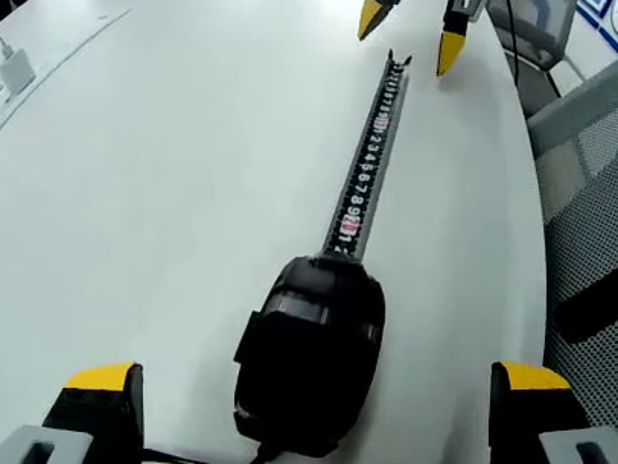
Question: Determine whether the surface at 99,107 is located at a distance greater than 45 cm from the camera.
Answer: no

